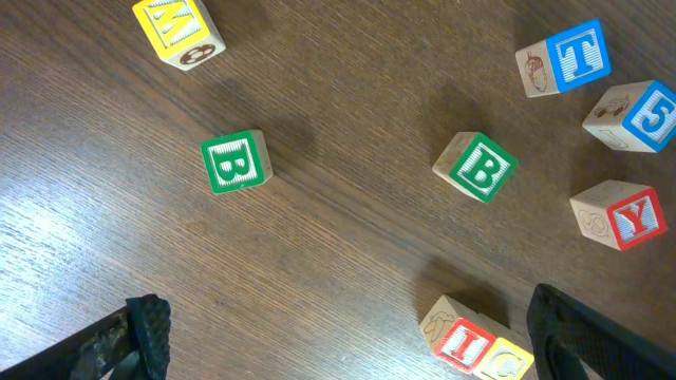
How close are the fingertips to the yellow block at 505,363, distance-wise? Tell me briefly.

Something like 17.5 centimetres.

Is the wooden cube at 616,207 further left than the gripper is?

nope

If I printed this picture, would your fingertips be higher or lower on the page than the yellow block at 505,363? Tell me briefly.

In the picture, the fingertips appear higher than the yellow block at 505,363.

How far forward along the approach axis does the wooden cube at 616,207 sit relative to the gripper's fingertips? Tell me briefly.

10.4 centimetres in the pointing direction.

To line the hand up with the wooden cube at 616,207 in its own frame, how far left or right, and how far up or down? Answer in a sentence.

It's 16.4 centimetres right and 2.4 centimetres down in the gripper's frame.

